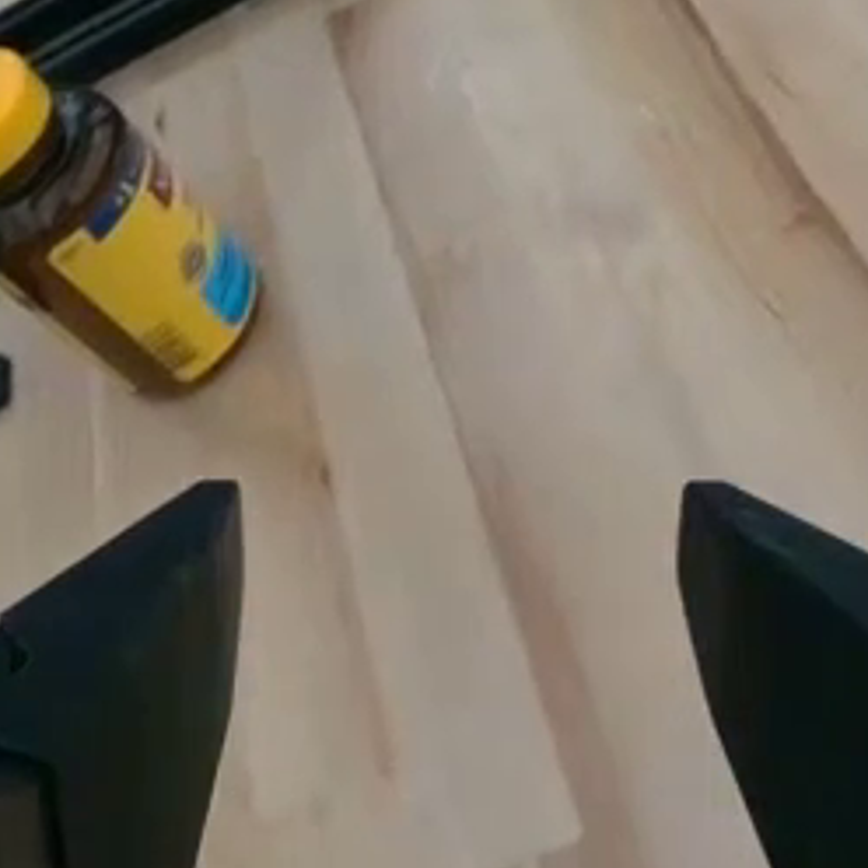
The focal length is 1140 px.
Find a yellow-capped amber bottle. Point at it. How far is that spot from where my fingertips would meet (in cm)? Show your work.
Where the fingertips would meet: at (474, 523), depth ≈ 10.9 cm
Yellow-capped amber bottle: at (75, 218), depth ≈ 36.5 cm
Ahead = object depth − fingertip depth = 36.5 − 10.9 = 25.6 cm
Right of the fingertips ≈ -10.3 cm
Down from the fingertips ≈ -5.4 cm
Straight-line distance = √(ahead² + right² + down²) = √(25.6² + (-10.3)² + (-5.4)²) = 28.1 cm
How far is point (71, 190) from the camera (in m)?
0.363
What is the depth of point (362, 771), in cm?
33.2
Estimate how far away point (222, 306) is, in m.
0.422
